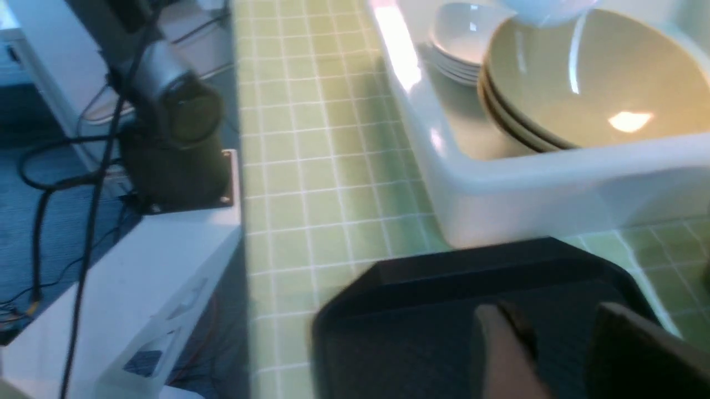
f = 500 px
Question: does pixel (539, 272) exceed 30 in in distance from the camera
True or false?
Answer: False

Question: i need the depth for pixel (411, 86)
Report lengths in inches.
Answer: Roughly 17.2 in

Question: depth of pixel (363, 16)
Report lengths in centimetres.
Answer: Roughly 74.0 cm

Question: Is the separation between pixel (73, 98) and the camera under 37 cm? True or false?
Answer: False

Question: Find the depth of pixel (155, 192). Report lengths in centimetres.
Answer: Roughly 52.0 cm

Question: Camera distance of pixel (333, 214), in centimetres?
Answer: Roughly 52.5 cm

